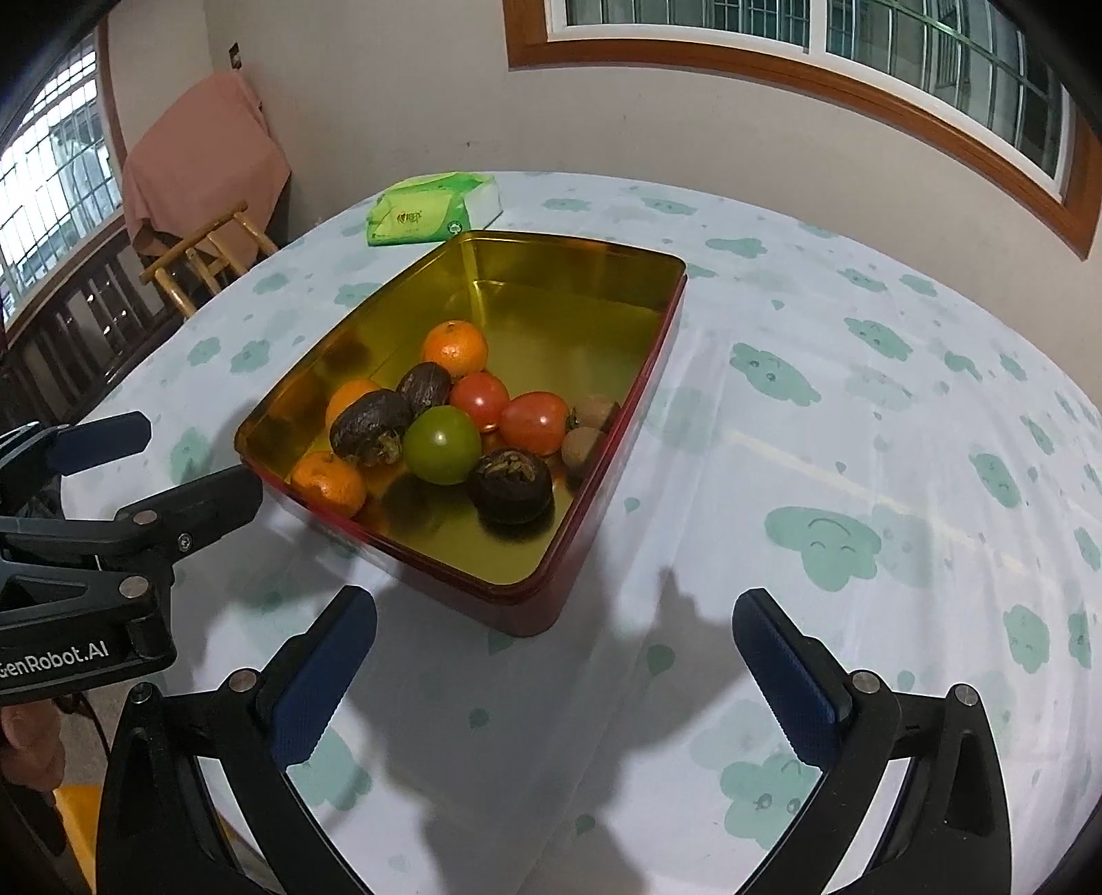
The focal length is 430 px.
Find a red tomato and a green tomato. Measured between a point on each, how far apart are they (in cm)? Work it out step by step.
Red tomato: at (534, 420), depth ≈ 19.5 cm
Green tomato: at (441, 445), depth ≈ 18.4 cm
Gap across the image ≈ 4.2 cm
Depth gap = 19.5 − 18.4 = 1.1 cm
Total distance = √(gap across the image² + depth gap²) = √(4.2² + 1.1²) = 4.3 cm
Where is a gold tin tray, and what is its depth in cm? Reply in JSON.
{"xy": [576, 318], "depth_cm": 28.5}
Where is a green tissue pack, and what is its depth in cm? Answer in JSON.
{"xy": [438, 206], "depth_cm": 35.8}
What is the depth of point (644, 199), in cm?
45.0
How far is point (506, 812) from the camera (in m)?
0.12
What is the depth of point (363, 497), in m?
0.19
